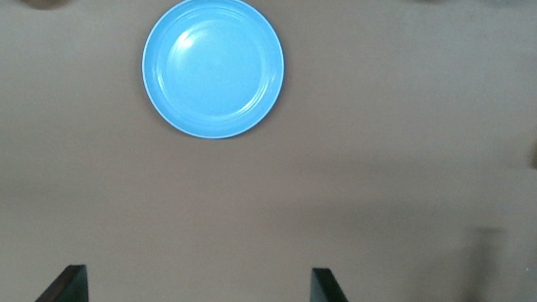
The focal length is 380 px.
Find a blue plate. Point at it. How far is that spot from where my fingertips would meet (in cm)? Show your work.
Where the fingertips would meet: pixel (202, 276), depth ~ 16.4 cm
Blue plate: pixel (213, 58), depth ~ 54.6 cm
Forward = object depth - fingertip depth = 54.6 - 16.4 = 38.2 cm
Right of the fingertips ~ -1.0 cm
Down from the fingertips ~ -17.5 cm
Total distance = sqrt(forward**2 + right**2 + down**2) = sqrt(38.2**2 + (-1.0)**2 + (-17.5)**2) = 42.0 cm
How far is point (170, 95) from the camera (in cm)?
55.3
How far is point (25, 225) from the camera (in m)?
0.60
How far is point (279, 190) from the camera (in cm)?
58.5
